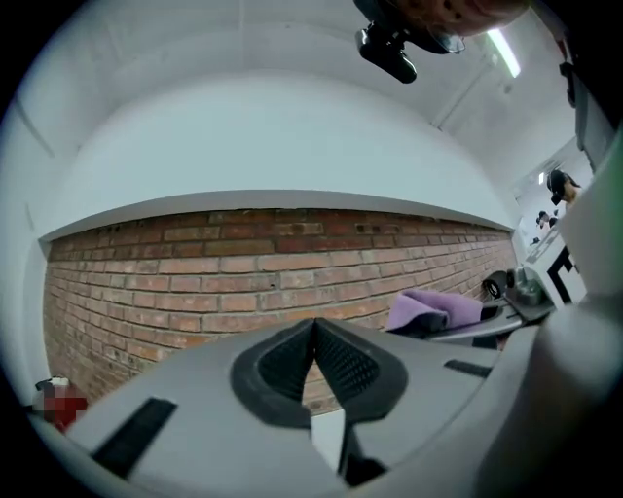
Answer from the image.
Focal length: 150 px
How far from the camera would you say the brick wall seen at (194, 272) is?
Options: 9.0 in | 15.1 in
15.1 in
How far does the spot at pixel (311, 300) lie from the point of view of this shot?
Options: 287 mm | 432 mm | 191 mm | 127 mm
432 mm
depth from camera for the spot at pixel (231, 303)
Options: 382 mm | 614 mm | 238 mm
382 mm
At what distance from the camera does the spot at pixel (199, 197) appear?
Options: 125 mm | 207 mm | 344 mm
344 mm
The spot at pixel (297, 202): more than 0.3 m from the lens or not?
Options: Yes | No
Yes
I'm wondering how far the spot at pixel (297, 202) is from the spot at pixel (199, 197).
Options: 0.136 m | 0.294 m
0.294 m
